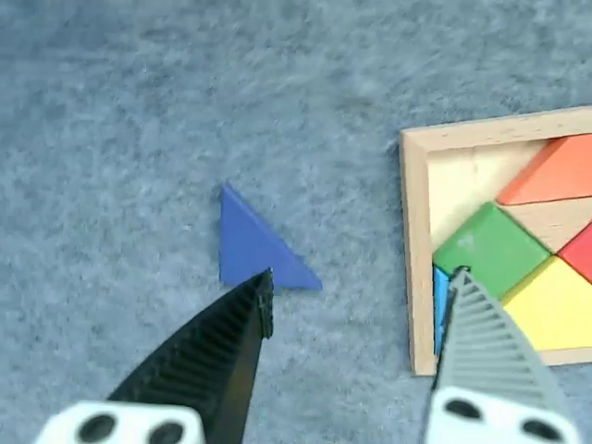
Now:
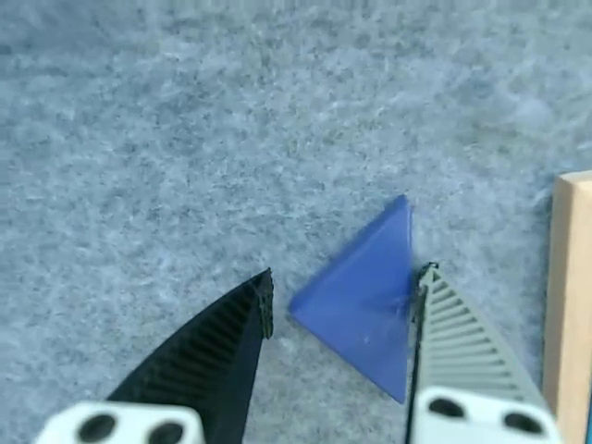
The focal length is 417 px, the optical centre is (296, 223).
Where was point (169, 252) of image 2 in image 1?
[149, 186]
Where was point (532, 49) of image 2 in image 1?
[374, 48]
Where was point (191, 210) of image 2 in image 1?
[162, 156]
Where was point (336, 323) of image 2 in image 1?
[262, 233]
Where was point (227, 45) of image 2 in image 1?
[182, 46]
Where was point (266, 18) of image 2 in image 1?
[207, 29]
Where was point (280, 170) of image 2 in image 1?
[221, 128]
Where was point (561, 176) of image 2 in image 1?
[402, 130]
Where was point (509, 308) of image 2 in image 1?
[379, 223]
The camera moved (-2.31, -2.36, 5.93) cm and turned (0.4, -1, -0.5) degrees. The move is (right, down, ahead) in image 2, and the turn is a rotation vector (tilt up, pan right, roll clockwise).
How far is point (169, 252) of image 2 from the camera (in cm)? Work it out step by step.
In image 1: (149, 186)
Lens distortion: small
Without the rotation = (149, 186) rotated by (-0.4, 1, 0.5) degrees = (158, 188)
Disparity in y = 188 − 252 = -64 px
Pixels from centre = 188 − 223 = -35 px
Depth = (focal length × move down − pixels from centre × move ahead) ÷ disparity = (417 × (-2.36) − (-35) × 5.93) ÷ (-64) = (-984.12 − (-207.55)) ÷ (-64) = -776.57 ÷ (-64) = 12.1 cm
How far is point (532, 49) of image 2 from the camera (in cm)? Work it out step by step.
In image 1: (374, 48)
Lens distortion: small
Without the rotation = (374, 48) rotated by (-0.4, 1, 0.5) degrees = (383, 52)
Disparity in x = 383 − 532 = -149 px
Pixels from centre = 383 − 296 = 87 px
Depth = (focal length × move right − pixels from centre × move ahead) ÷ disparity = (417 × (-2.31) − 87 × 5.93) ÷ (-149) = (-963.27 − 515.91) ÷ (-149) = -1479.18 ÷ (-149) = 9.9 cm
